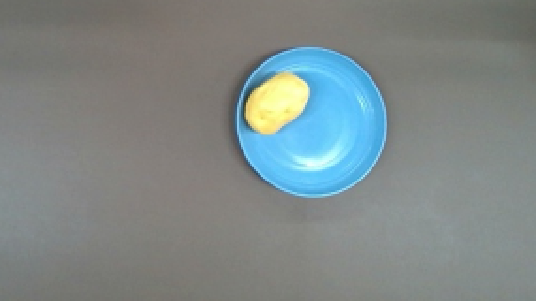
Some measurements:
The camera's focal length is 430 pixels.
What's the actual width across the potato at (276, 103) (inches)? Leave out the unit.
2.4

